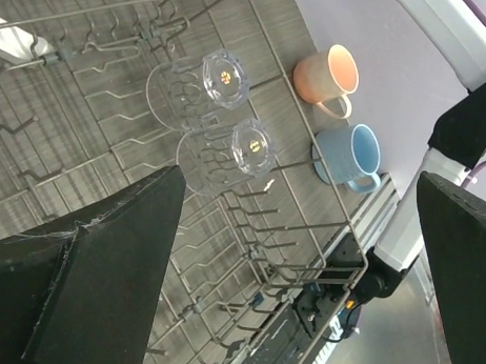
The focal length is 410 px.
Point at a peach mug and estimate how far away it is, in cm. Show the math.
Position in the image: (325, 77)
Opposite edges: (293, 71), (357, 85)
Apparent span = sqrt((357 - 293)^2 + (85 - 71)^2) = 66 px
True span: about 11.8 cm
Distance from the camera = focal length * true span / apparent span = 410 * 11.8 / 66 = 73.3 cm
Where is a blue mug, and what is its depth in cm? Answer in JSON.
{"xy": [350, 158], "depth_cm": 69.7}
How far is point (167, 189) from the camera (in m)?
0.13
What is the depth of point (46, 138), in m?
0.42
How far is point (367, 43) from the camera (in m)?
0.84
